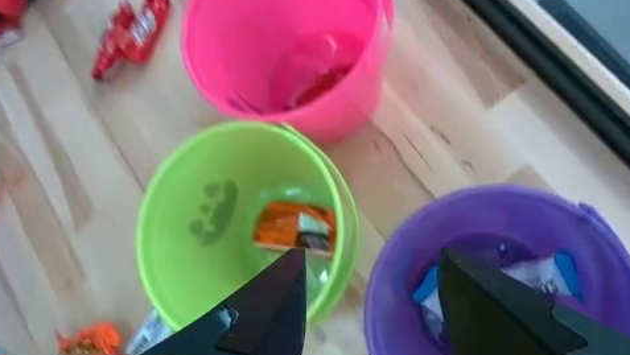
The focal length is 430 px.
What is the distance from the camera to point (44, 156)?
0.495m

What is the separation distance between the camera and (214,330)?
63 mm

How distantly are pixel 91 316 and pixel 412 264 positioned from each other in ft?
1.073

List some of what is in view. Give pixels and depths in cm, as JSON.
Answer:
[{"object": "orange candy", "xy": [292, 227], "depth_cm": 36.1}, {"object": "purple cup", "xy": [612, 280], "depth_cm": 22.6}]

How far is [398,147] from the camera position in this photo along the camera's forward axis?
0.374 metres

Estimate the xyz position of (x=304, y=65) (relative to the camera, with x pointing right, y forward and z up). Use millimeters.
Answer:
(-9, 413, 105)

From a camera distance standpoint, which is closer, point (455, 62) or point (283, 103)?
point (455, 62)

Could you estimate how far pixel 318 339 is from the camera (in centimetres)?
36.2

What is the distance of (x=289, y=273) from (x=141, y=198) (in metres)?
0.396

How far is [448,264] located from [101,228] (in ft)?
1.428

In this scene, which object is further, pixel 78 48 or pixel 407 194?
pixel 78 48

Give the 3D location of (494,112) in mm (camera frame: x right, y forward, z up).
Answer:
(151, 354, 54)

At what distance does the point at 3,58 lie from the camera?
546 mm

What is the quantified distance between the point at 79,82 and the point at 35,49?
87 mm

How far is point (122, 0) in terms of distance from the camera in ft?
1.657

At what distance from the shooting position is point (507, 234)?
31.9cm

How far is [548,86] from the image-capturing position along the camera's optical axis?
344 millimetres

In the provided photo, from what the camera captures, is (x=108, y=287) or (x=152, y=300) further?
(x=108, y=287)
